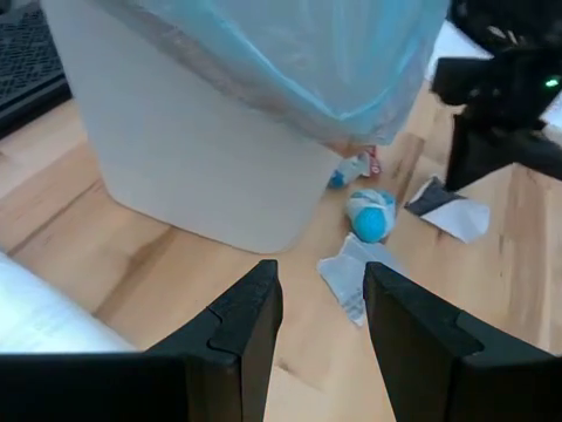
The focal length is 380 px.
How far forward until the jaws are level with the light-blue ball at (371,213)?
0.242m.
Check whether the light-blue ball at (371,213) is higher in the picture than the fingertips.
Yep.
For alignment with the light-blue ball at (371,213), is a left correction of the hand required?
Nope.
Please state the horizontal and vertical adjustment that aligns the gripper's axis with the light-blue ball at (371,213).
0.065m right, 0.066m down.
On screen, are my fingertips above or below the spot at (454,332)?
Above.
